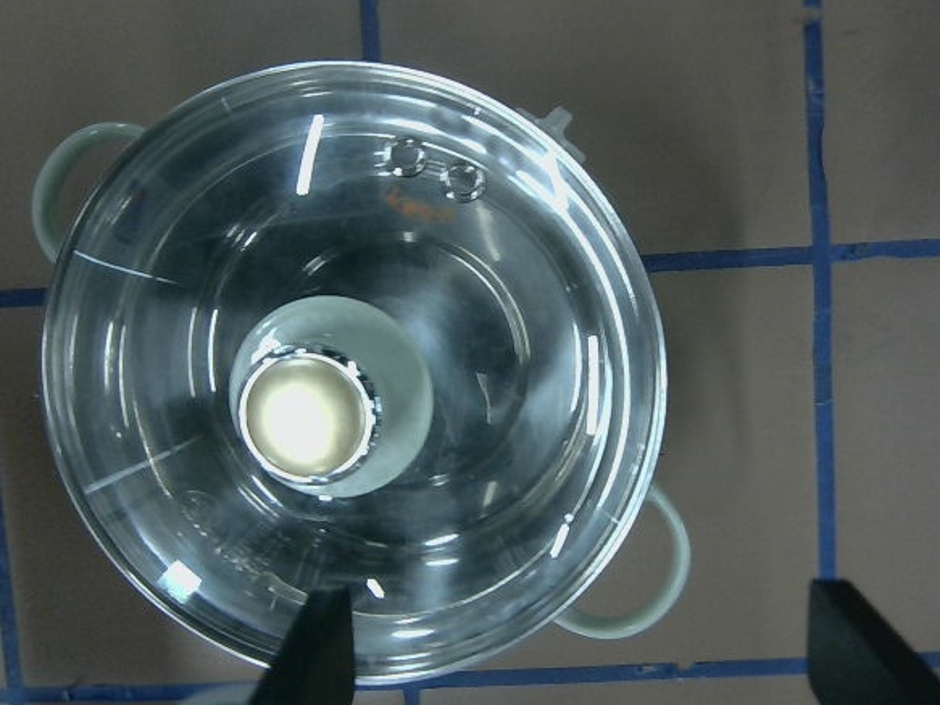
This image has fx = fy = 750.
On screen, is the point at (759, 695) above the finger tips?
No.
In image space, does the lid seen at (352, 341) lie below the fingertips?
No.
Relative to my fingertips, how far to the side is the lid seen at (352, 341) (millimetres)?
To line the gripper up with the lid seen at (352, 341), it needs to move 67 millimetres to the left.
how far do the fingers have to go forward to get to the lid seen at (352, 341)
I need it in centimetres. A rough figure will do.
Moving straight along its axis, the tool tip reaches the level of the lid seen at (352, 341) after 9 centimetres.
